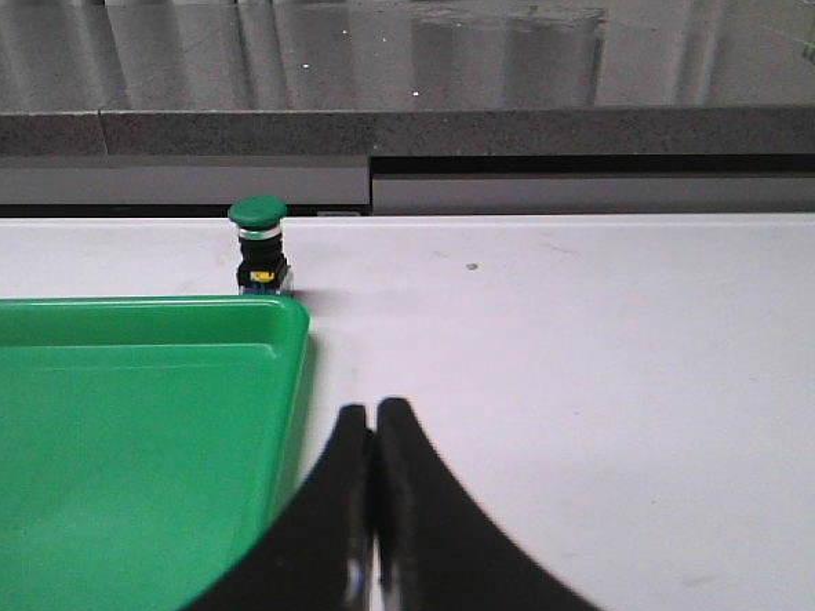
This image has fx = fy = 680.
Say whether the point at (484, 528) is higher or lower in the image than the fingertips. lower
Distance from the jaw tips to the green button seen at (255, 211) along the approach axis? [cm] 32.3
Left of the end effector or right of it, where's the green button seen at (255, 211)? left
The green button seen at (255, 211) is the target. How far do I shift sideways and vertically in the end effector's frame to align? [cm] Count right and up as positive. -7.8, -4.8
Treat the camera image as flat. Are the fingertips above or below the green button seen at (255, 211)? below
